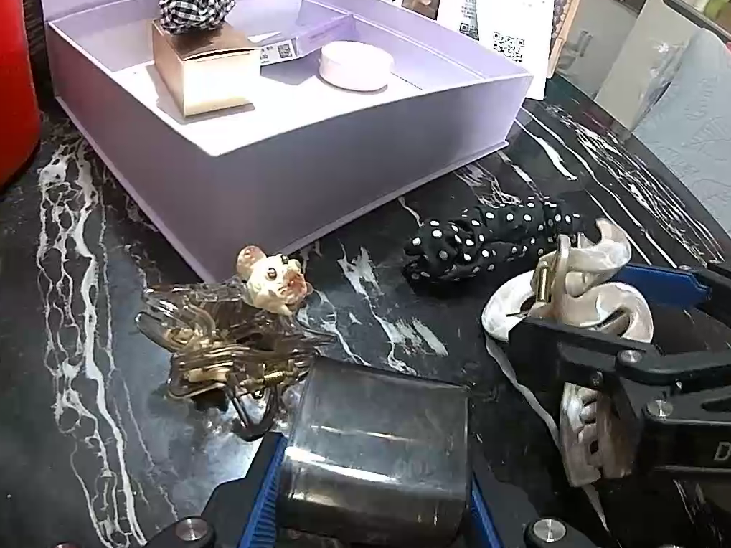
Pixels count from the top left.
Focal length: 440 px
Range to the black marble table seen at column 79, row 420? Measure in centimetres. About 11.6 cm.
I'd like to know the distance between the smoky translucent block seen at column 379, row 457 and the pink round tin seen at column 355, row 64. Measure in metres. About 0.248 m.
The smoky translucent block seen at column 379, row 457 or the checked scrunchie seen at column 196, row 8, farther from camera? The checked scrunchie.
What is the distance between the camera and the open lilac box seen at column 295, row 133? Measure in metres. About 0.126 m.
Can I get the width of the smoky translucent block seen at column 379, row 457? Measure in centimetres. About 4.2 cm.
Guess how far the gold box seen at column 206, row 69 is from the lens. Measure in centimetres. About 18.6 cm.
